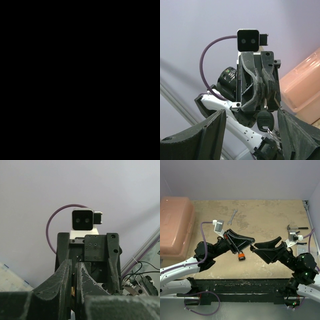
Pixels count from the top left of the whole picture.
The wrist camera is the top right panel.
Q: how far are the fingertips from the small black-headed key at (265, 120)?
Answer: Roughly 2.9 cm.
